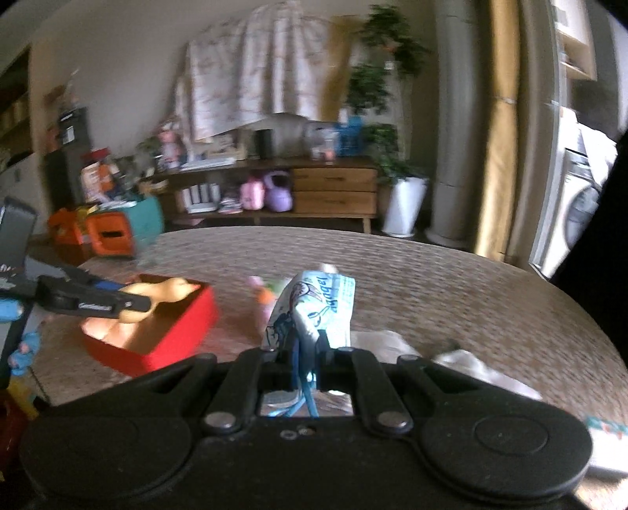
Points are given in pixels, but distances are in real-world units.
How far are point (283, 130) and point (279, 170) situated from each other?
0.377 metres

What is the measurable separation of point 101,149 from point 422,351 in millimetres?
2845

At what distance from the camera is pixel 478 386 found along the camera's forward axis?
0.219 feet

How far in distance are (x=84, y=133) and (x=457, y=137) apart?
3.024m

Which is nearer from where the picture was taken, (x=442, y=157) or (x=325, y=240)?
(x=325, y=240)

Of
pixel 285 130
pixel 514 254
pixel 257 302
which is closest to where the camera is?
pixel 257 302

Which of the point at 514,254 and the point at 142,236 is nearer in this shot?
the point at 142,236

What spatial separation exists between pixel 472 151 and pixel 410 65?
626 millimetres

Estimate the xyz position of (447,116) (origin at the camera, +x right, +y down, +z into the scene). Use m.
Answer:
(0.797, -0.872, 1.384)

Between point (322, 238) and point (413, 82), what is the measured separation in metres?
1.419

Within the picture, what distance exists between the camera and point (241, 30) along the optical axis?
1.442 metres

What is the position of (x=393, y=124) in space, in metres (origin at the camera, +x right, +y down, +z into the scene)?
(0.531, -0.901, 1.625)

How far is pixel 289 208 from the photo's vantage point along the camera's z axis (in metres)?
1.822

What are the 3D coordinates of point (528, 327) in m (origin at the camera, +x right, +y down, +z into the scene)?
(0.391, 0.106, 0.404)

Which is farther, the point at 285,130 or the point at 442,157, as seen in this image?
the point at 285,130

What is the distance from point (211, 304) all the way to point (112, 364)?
0.639ft

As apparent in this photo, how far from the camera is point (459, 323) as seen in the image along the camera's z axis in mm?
438

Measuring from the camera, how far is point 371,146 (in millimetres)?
1750

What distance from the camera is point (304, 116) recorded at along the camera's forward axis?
1823mm

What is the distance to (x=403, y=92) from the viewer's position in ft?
4.889

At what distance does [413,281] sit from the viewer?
554mm

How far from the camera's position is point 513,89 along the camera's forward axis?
3.345 ft

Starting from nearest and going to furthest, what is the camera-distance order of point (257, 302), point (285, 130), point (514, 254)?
1. point (257, 302)
2. point (514, 254)
3. point (285, 130)
